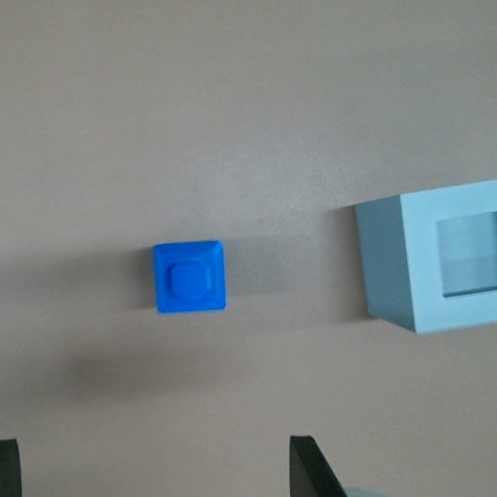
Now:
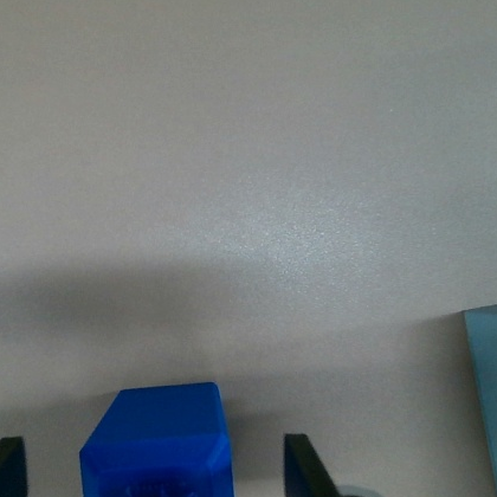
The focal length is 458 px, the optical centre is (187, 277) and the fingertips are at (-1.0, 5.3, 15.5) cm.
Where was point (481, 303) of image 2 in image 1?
[364, 200]
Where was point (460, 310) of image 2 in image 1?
[352, 204]
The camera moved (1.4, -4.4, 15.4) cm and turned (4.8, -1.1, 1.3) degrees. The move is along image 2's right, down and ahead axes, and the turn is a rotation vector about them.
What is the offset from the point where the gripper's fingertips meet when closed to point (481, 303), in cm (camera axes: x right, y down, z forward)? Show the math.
Same point in image 1: (364, 200)
Lens distortion: small
With the camera's turn undone = (364, 200) rotated by (-4.8, 1.1, -1.3) degrees = (371, 234)
Shift in x = 371 − 481 = -110 px
Pixels from centre = 371 − 187 = 184 px
Depth = (focal length × move right − pixels from centre × move ahead) / shift = (458 × 1.4 − 184 × 15.4) / (-110) = (641.2 − 2833.6) / (-110) = -2192.4 / (-110) = 19.9 cm
Right of the camera = (x − centre x) × depth / focal length = (481 − 187) × 19.9 / 458 = 12.8 cm
Down from the camera = (y − centre y) × depth / focal length = (303 − 277) × 19.9 / 458 = 1.1 cm
From the fingertips = (right, down, depth) − fingertips = (12.8, 1.1, 19.9) − (-1.0, 5.3, 15.5) = (13.8, -4.2, 4.4) cm
Between the fingers? no
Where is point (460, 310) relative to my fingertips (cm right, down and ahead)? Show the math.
Same point in image 1: (352, 204)
Lens distortion: small
With the camera's turn undone = (352, 204) rotated by (-4.8, 1.1, -1.3) degrees = (359, 239)
Shift in x = 359 − 460 = -101 px
Pixels from centre = 359 − 187 = 172 px
Depth = (focal length × move right − pixels from centre × move ahead) / shift = (458 × 1.4 − 172 × 15.4) / (-101) = (641.2 − 2648.8) / (-101) = -2007.6 / (-101) = 19.9 cm
Right of the camera ≈ 12.0 cm
Down from the camera ≈ 1.5 cm
From the fingertips = (right, down, depth) − fingertips = (12.0, 1.5, 19.9) − (-1.0, 5.3, 15.5) = (13.0, -3.8, 4.4) cm
Between the fingers? no
